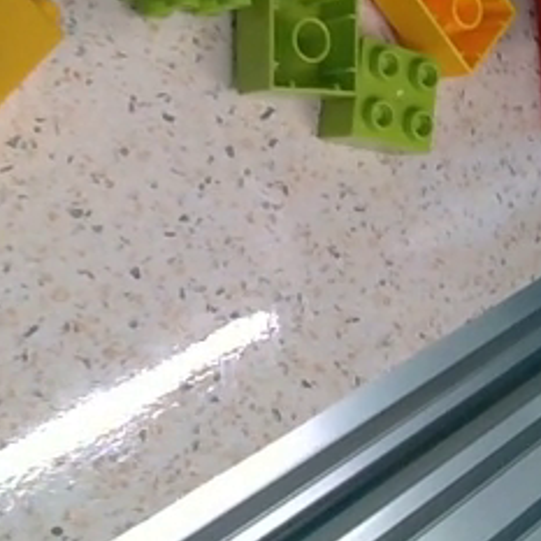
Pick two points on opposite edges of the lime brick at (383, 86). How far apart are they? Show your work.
Actual size ≈ 3.3 cm
Edge pixels: (371, 147), (393, 45)
Size in the image = √((393 - 371)² + (147 - 45)²) = 104 px
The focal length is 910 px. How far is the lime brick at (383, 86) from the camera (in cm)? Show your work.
Depth = focal length × actual size / size in the image = 910 × 3.3 / 104 = 28.9 cm
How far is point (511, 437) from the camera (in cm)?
34.3
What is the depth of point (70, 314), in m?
0.25
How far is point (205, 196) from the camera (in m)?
0.27
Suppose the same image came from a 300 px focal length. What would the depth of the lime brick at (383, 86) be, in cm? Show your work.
Depth = focal length × actual size / size in the image = 300 × 3.3 / 104 = 9.5 cm
